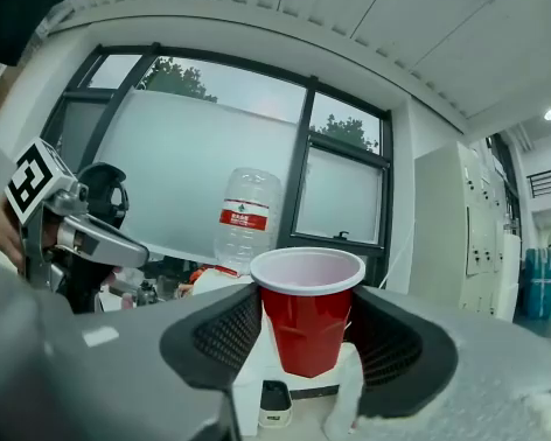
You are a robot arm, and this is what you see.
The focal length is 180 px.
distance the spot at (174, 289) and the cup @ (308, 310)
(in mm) 1588 mm
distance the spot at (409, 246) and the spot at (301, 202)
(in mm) 879 mm
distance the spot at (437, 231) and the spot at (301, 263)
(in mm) 1267 mm
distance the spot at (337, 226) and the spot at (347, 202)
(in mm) 223 mm
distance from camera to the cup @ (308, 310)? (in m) 0.083 m
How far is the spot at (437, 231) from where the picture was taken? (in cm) 86.2 cm
